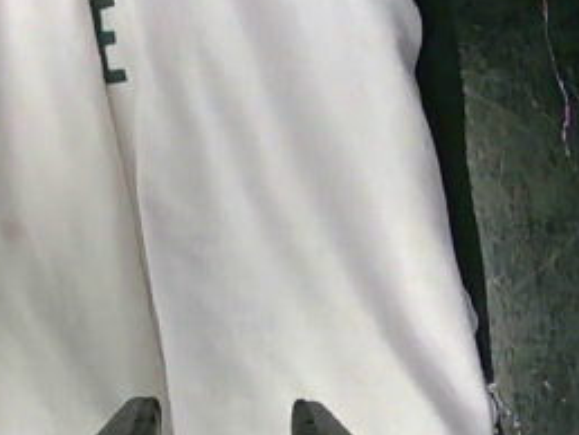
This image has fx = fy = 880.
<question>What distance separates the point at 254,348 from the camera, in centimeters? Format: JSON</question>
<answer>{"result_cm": 30.2}</answer>
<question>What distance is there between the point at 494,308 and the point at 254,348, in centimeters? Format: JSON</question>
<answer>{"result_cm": 8.4}</answer>
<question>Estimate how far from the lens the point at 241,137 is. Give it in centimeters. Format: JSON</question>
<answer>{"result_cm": 28.9}</answer>
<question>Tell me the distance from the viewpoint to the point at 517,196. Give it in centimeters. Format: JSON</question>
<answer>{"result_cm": 25.4}</answer>
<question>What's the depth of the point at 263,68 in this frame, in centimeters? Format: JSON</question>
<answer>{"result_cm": 27.7}</answer>
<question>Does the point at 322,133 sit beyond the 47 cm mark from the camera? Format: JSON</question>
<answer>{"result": false}</answer>
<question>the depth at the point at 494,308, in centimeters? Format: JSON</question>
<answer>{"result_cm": 26.4}</answer>
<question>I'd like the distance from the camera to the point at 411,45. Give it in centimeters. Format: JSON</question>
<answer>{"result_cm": 25.6}</answer>
